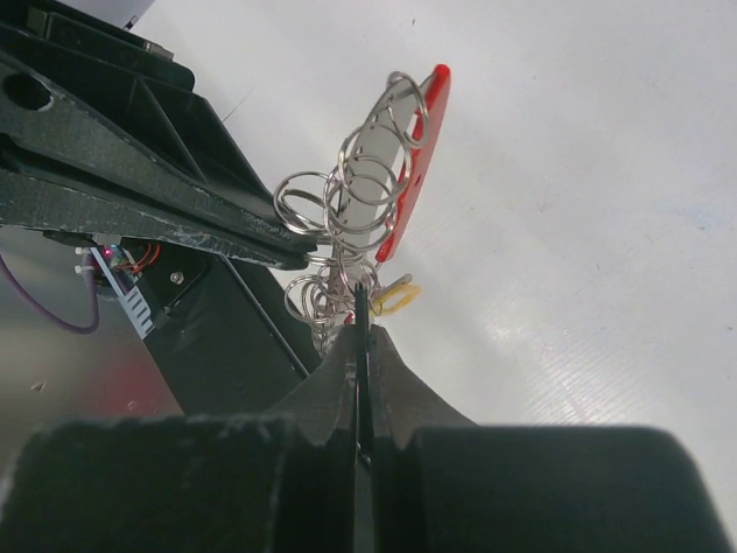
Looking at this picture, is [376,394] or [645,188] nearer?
[376,394]

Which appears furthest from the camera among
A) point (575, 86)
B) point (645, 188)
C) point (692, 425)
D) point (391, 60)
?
point (391, 60)

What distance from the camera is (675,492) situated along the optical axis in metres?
0.030

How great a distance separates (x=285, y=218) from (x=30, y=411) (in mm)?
569

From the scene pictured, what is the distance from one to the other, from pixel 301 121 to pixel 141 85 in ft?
1.143

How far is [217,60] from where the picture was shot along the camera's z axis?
20.70 inches

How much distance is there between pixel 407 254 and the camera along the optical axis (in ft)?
1.372

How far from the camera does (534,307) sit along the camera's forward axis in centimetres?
37.8

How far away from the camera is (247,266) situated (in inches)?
18.58

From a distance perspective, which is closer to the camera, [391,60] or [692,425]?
[692,425]

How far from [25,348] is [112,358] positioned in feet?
0.457

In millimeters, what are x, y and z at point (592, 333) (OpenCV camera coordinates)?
(180, 45, 361)

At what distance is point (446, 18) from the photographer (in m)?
0.440

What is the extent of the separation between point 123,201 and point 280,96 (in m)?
0.401

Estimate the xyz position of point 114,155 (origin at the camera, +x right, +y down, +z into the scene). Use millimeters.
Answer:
(-68, -32, 121)

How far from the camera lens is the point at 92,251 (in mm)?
542

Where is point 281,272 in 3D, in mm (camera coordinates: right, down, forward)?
(-87, -4, 458)

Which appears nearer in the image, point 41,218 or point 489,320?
point 41,218

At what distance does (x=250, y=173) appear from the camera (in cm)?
14.9

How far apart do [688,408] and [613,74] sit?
27.6 cm

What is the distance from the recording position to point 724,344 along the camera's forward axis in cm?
33.3

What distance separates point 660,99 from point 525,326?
0.704 ft

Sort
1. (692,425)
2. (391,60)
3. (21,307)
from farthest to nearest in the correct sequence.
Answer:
(21,307) > (391,60) > (692,425)
